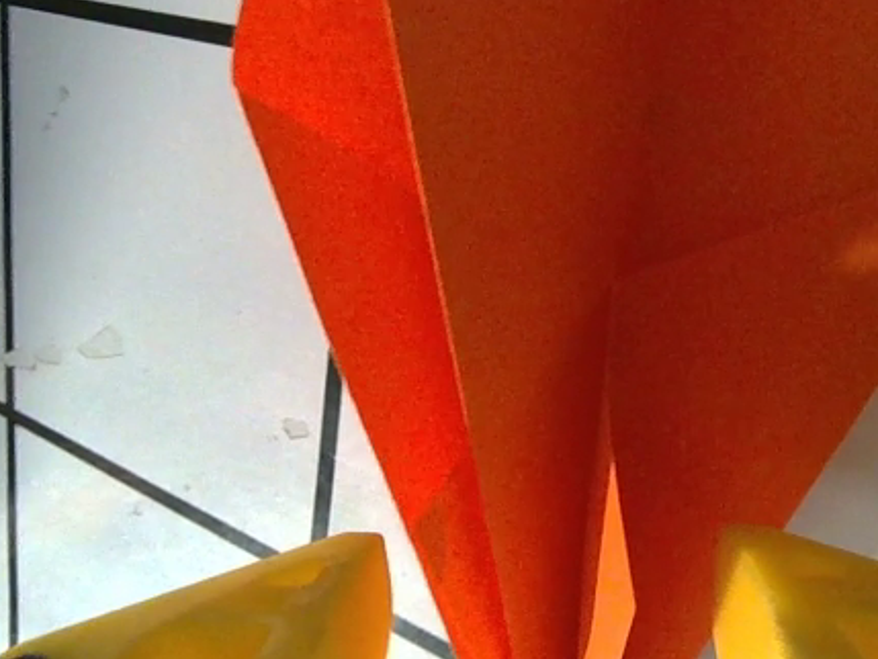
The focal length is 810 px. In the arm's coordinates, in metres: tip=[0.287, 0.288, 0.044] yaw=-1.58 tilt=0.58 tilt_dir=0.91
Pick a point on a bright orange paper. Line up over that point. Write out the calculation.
Bright orange paper: pixel (633, 357)
Going straight down, the gripper lands at: (646, 478)
Gap right in the image ~ 0.008 m
Gap up in the image ~ 0.025 m
Image right, in the arm's axes = (cos(yaw), sin(yaw)) = (cos(-1.58), sin(-1.58)) = (-0.009, -1.000)
Image up, in the arm's axes = (-sin(yaw), cos(yaw)) = (1.000, -0.009)
Move = gap right * image right + gap up * image up = 0.008 * (-0.009, -1.000) + 0.025 * (1.000, -0.009) = (0.025, -0.008) m
New position = tip + move = (0.287, 0.288) + (0.025, -0.008) = (0.312, 0.280) m
Length of the move = sqrt(0.025**2 + (-0.008)**2) = 0.026 m
Lined up before the move (within 0.02 m)? 0.026 >= 0.02, so no
